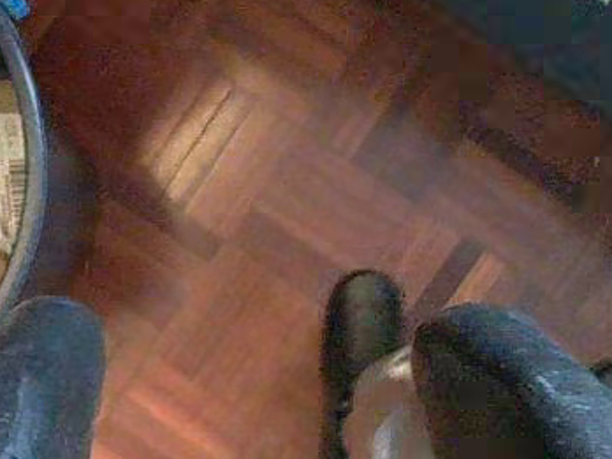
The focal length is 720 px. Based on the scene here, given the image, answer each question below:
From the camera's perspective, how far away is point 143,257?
628mm

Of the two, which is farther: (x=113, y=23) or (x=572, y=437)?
(x=113, y=23)

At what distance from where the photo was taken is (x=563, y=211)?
66.5 centimetres

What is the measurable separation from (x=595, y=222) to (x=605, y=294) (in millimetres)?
64

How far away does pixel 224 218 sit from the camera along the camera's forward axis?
25.08 inches

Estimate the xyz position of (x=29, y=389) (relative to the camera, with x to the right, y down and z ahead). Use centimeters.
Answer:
(-2.8, 1.6, 6.8)

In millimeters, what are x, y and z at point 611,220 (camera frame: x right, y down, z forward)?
(265, -6, 668)

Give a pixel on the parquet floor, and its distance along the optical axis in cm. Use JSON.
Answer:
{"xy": [243, 227], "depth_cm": 63.8}

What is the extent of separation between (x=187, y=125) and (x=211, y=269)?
0.131m

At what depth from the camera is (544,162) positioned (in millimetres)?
666

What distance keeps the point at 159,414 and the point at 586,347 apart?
1.266 feet

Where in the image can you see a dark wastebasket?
(21,190)

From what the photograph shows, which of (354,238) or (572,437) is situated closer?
(572,437)

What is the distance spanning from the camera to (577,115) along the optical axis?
26.45 inches

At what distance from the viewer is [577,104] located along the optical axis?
674 mm

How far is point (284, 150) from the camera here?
0.645m

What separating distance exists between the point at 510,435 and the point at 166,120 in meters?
0.591

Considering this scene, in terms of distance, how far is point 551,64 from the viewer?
1.946ft
